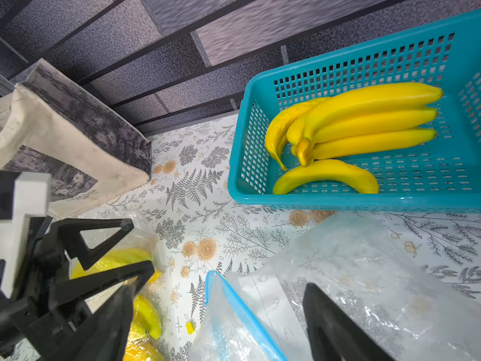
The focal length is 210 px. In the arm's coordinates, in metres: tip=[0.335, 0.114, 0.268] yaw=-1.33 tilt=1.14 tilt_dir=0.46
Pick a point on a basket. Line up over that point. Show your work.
Basket: pixel (450, 174)
Spot straight below the gripper: (296, 324)
Error right in the picture ~ 0.241 m
Error up in the picture ~ 0.159 m
Picture right, in the arm's axes = (cos(yaw), sin(yaw)) = (cos(-1.33), sin(-1.33)) = (0.238, -0.971)
Picture up, in the arm's axes = (-sin(yaw), cos(yaw)) = (0.971, 0.238)
Move = error right * picture right + error up * picture up = 0.241 * (0.238, -0.971) + 0.159 * (0.971, 0.238) = (0.212, -0.196) m
Goal = tip + move = (0.335, 0.114) + (0.212, -0.196) = (0.547, -0.082) m
Length of the move = sqrt(0.212**2 + (-0.196)**2) = 0.289 m
Lined up before the move (within 0.02 m)? 0.289 >= 0.02, so no
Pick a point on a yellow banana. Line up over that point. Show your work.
Yellow banana: pixel (388, 141)
Spot straight below the gripper: (296, 324)
Error right in the picture ~ 0.183 m
Error up in the picture ~ 0.209 m
Picture right, in the arm's axes = (cos(yaw), sin(yaw)) = (cos(-1.33), sin(-1.33)) = (0.238, -0.971)
Picture up, in the arm's axes = (-sin(yaw), cos(yaw)) = (0.971, 0.238)
Move = error right * picture right + error up * picture up = 0.183 * (0.238, -0.971) + 0.209 * (0.971, 0.238) = (0.246, -0.128) m
Goal = tip + move = (0.335, 0.114) + (0.246, -0.128) = (0.581, -0.014) m
Length of the move = sqrt(0.246**2 + (-0.128)**2) = 0.277 m
Lined up before the move (within 0.02 m)? 0.277 >= 0.02, so no
